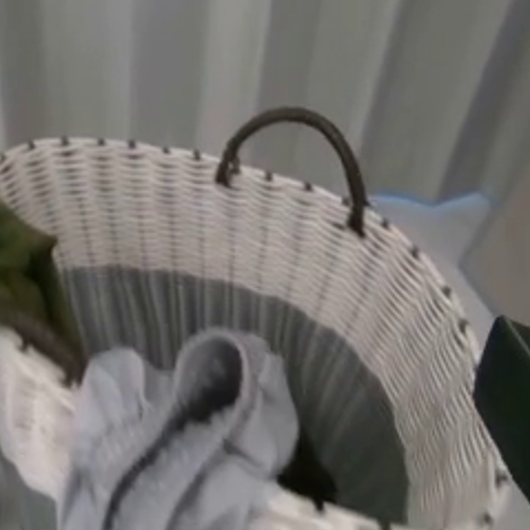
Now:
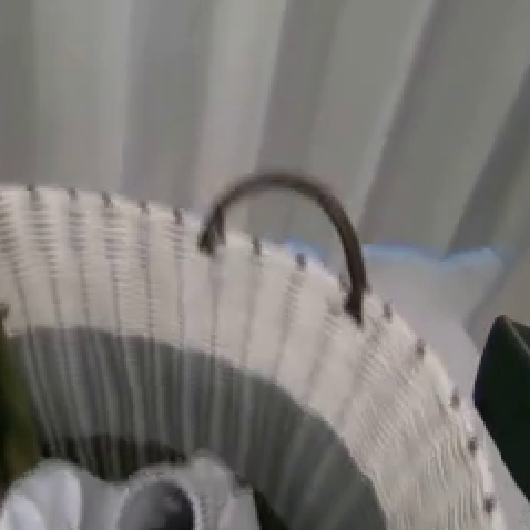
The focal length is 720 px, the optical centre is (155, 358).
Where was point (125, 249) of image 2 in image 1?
[149, 187]
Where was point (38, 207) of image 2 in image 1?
[69, 153]
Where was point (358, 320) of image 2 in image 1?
[360, 234]
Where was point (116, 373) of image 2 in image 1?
[143, 305]
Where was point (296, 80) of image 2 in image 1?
[288, 38]
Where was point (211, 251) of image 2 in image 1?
[227, 182]
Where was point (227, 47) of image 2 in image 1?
[222, 10]
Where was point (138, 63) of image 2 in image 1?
[140, 29]
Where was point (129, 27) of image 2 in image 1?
out of view
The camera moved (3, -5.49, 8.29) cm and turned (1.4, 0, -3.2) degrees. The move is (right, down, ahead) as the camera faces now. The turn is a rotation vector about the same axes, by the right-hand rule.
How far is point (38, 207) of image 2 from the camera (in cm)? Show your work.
Match in image 1: (69, 153)
Lens distortion: small
Corrected for the turn = (69, 153) rotated by (-1.4, 0, 3.2) degrees = (81, 167)
Shift in x = 81 - 38 = 43 px
Pixels from centre = 81 - 155 = -74 px
Depth = (focal length × move right - pixels from centre × move ahead) / shift = (720 × 3 - (-74) × 8.29) / 43 = (2160 - (-613.46)) / 43 = 2773.46 / 43 = 64.5 cm
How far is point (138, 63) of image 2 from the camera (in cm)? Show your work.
Match in image 1: (140, 29)
Lens distortion: small
Corrected for the turn = (140, 29) rotated by (-1.4, 0, 3.2) degrees = (158, 50)
Shift in x = 158 - 138 = 20 px
Pixels from centre = 158 - 155 = 3 px
Depth = (focal length × move right - pixels from centre × move ahead) / shift = (720 × 3 - 3 × 8.29) / 20 = (2160 - 24.87) / 20 = 2135.13 / 20 = 106.8 cm
